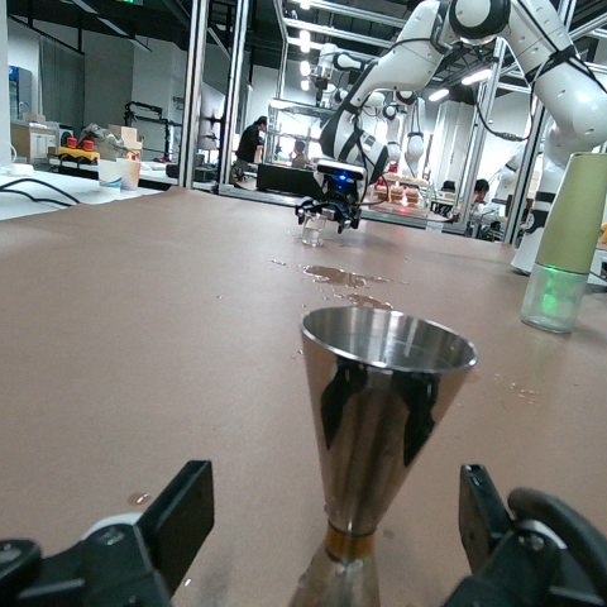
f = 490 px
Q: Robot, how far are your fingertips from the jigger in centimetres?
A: Roughly 7.5 cm
